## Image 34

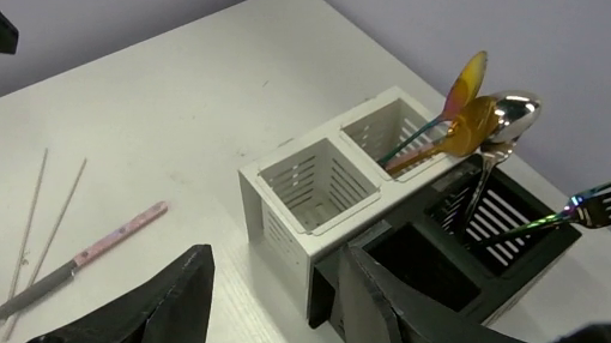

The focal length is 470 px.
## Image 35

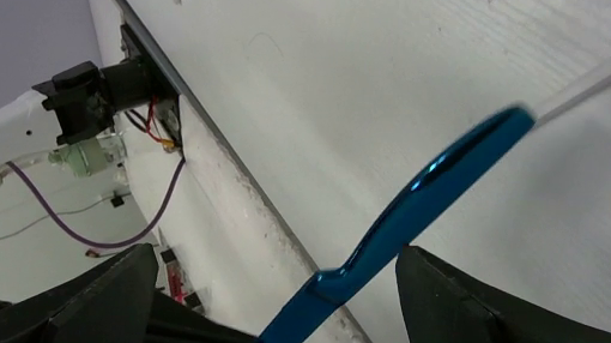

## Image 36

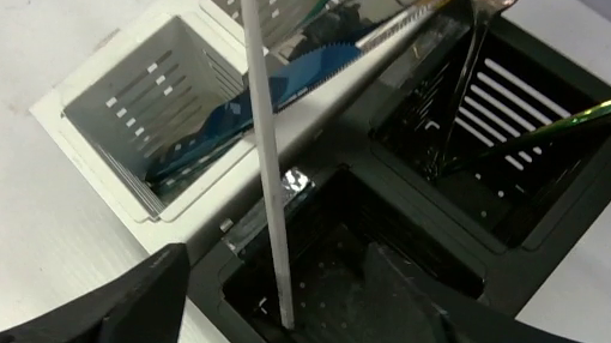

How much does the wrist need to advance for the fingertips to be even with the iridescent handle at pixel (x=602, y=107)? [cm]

7.2 cm

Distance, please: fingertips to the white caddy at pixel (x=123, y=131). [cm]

15.0 cm

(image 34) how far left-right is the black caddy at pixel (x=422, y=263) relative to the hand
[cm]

Right: 12.2 cm

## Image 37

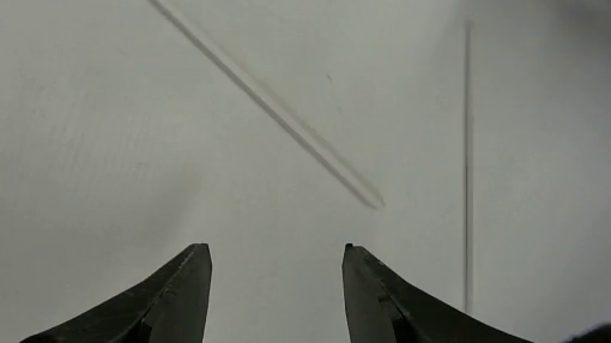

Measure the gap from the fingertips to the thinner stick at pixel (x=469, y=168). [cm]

16.9 cm

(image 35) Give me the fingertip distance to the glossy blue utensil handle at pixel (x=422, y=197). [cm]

5.7 cm

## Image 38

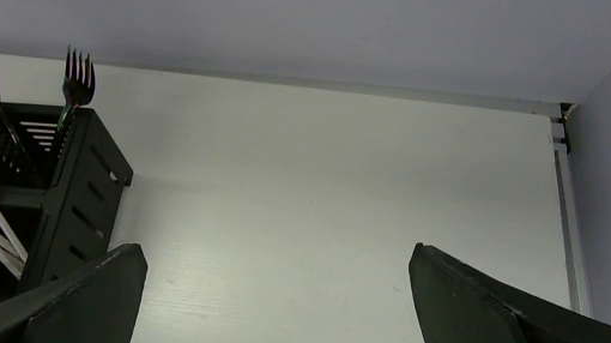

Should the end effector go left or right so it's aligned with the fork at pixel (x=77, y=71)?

Left

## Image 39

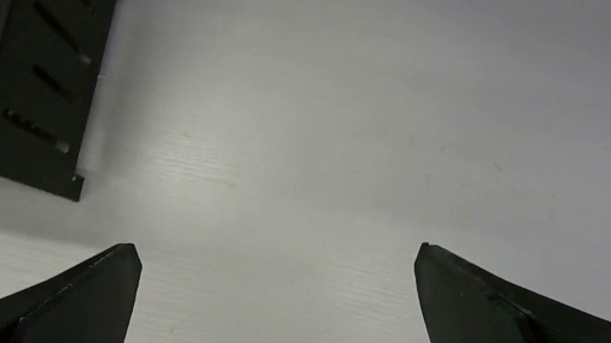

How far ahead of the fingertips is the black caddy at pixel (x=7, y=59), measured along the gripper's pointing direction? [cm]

12.1 cm

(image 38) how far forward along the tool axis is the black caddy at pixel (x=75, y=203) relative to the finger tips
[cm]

18.1 cm

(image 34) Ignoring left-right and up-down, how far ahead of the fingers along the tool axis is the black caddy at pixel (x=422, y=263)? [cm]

12.8 cm

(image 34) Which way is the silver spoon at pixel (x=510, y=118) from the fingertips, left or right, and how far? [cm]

Right: 19.3 cm

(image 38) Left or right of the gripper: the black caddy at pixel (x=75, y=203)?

Left

